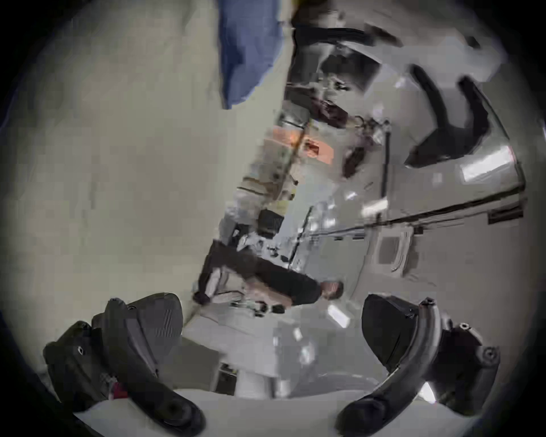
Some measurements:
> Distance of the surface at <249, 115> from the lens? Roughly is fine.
568 mm
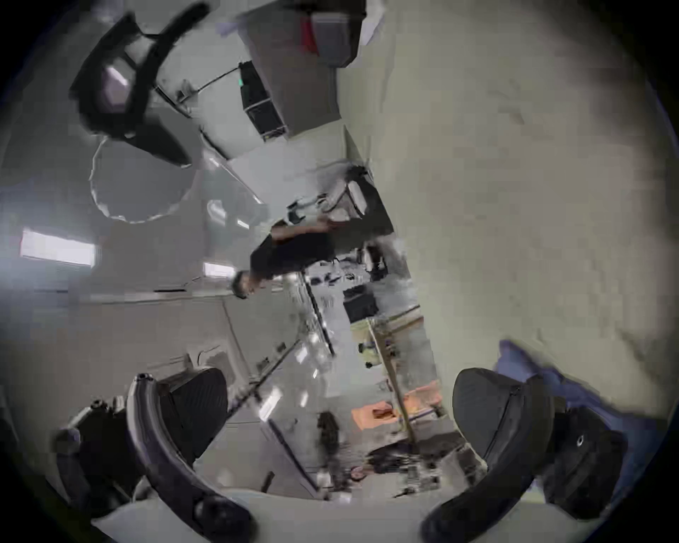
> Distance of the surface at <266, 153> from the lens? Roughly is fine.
2404 mm
